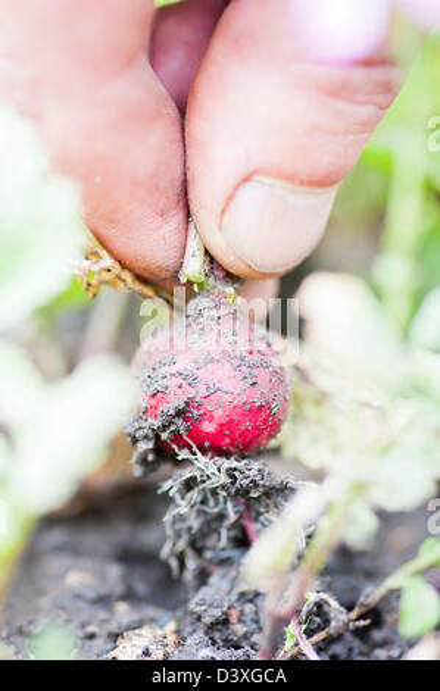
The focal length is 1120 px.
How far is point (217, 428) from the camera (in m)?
0.150
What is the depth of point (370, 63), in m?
0.144
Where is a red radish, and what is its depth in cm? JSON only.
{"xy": [209, 384], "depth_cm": 15.0}
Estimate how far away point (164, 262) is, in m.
0.156
